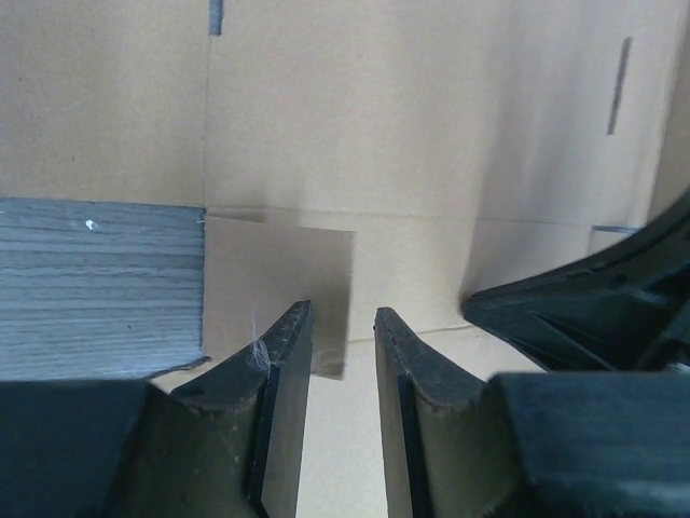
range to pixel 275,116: 6.4 in.
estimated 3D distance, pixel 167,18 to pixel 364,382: 6.8 in.
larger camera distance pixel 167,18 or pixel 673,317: Pixel 673,317.
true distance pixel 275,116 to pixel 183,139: 1.4 in.
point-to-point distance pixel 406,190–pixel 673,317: 4.7 in.
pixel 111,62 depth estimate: 5.2 in.
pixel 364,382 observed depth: 8.4 in.
